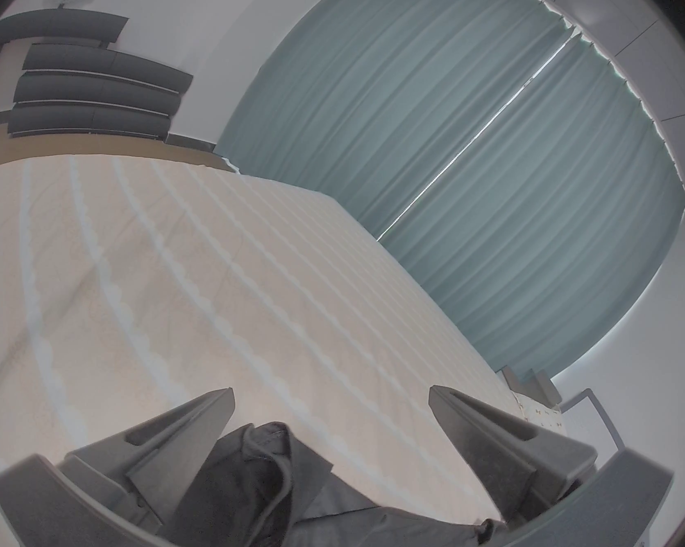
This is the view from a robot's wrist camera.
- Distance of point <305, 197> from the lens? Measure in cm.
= 76.0
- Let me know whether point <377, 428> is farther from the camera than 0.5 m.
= No
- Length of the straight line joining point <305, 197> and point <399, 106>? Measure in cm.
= 98.4
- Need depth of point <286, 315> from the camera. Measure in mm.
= 264
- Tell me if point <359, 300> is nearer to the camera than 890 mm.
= Yes
